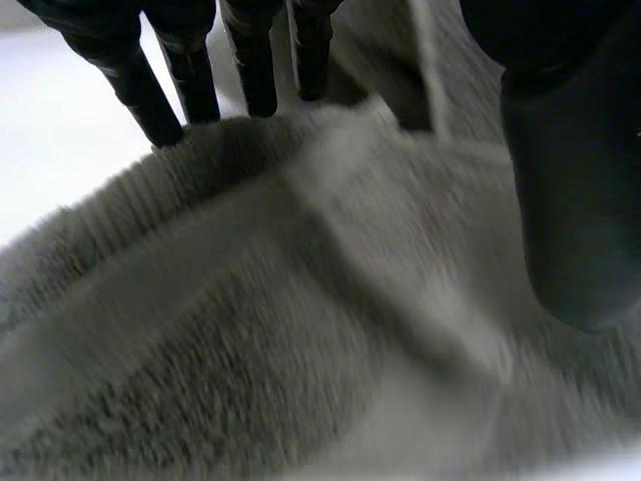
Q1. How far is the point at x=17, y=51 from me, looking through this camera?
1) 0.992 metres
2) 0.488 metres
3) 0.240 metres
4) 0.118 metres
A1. 2

